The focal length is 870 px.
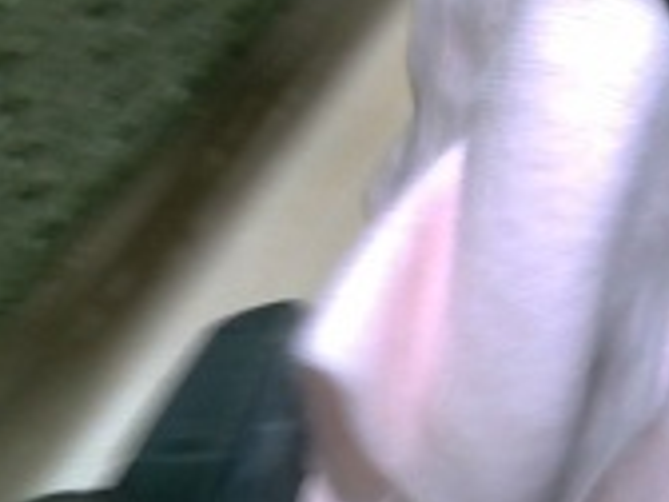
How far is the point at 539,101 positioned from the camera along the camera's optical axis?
9.0cm

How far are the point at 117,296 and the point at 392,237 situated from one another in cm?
11.9

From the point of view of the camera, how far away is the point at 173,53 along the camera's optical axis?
0.671 ft

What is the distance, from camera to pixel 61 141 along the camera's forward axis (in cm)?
17.8

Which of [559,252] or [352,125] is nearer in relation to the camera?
[559,252]

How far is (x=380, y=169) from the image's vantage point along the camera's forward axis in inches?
9.12

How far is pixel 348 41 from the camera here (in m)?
0.257

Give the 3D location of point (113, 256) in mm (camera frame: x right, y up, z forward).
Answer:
(-49, -2, 203)

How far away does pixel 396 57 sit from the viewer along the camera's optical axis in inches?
10.13

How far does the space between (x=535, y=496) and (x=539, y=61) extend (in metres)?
0.050

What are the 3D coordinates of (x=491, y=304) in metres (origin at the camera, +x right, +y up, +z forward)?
(0.018, -0.006, 0.095)

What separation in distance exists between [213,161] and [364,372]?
0.143m

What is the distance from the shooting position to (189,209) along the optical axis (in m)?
0.214

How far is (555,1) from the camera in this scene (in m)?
0.090

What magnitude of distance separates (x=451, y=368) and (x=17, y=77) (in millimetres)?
100

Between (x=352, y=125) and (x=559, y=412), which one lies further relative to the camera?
(x=352, y=125)

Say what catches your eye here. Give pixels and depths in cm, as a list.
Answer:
- pink cloth [535,252]: 9.2 cm

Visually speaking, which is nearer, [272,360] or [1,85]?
[272,360]
